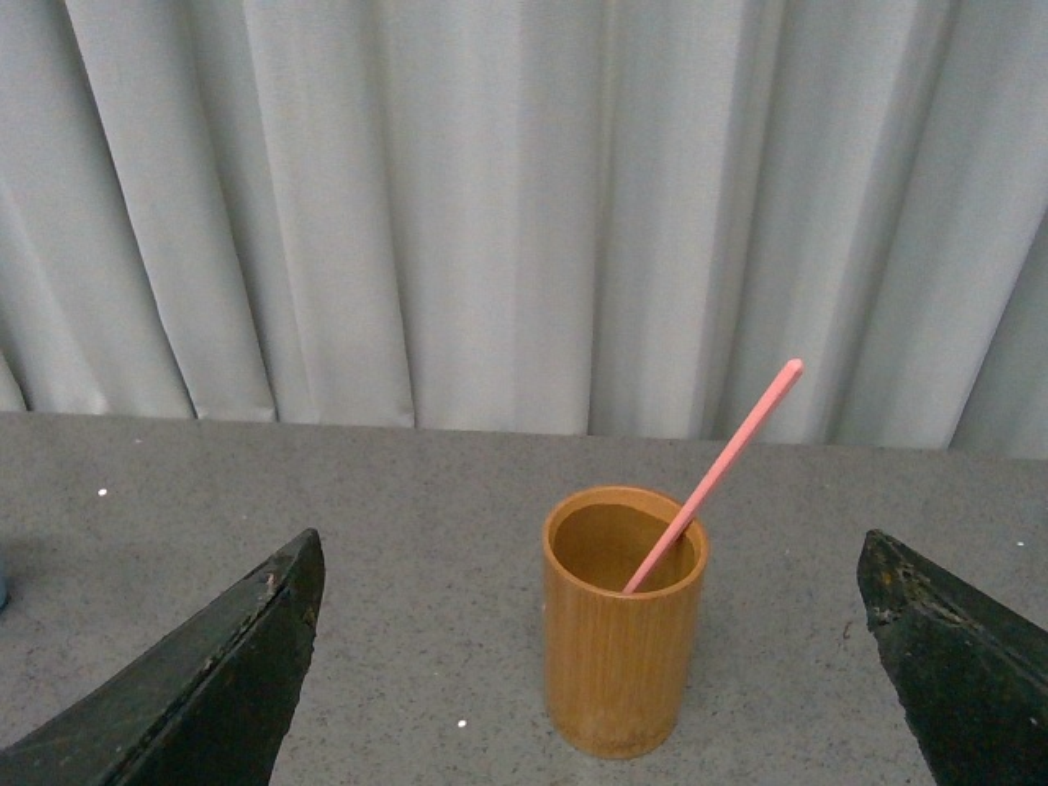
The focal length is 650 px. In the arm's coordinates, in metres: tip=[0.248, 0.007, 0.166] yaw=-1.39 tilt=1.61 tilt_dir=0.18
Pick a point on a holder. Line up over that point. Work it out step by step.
Holder: at (623, 632)
Going straight down, the gripper lands: below the picture
Gap right in the picture ~ 0.033 m
Gap up in the picture ~ 0.141 m
Picture right, in the arm's axes = (cos(yaw), sin(yaw)) = (cos(-1.39), sin(-1.39)) = (0.180, -0.984)
Picture up, in the arm's axes = (-sin(yaw), cos(yaw)) = (0.984, 0.180)
Move = gap right * picture right + gap up * picture up = 0.033 * (0.180, -0.984) + 0.141 * (0.984, 0.180) = (0.145, -0.007) m
Target = tip + move = (0.248, 0.007) + (0.145, -0.007) = (0.393, 0.000) m
Distance to move = sqrt(0.145**2 + (-0.007)**2) = 0.145 m
Lined up already (within 0.02 m)? 0.145 >= 0.02, so no
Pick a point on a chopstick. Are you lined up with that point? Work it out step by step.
Chopstick: at (716, 475)
Going straight down, the gripper lands: below the picture
Gap right in the picture ~ 0.081 m
Gap up in the picture ~ 0.183 m
Picture right, in the arm's axes = (cos(yaw), sin(yaw)) = (cos(-1.39), sin(-1.39)) = (0.180, -0.984)
Picture up, in the arm's axes = (-sin(yaw), cos(yaw)) = (0.984, 0.180)
Move = gap right * picture right + gap up * picture up = 0.081 * (0.180, -0.984) + 0.183 * (0.984, 0.180) = (0.195, -0.047) m
Target = tip + move = (0.248, 0.007) + (0.195, -0.047) = (0.443, -0.040) m
Distance to move = sqrt(0.195**2 + (-0.047)**2) = 0.201 m
Lined up (within 0.02 m)? 0.201 >= 0.02, so no
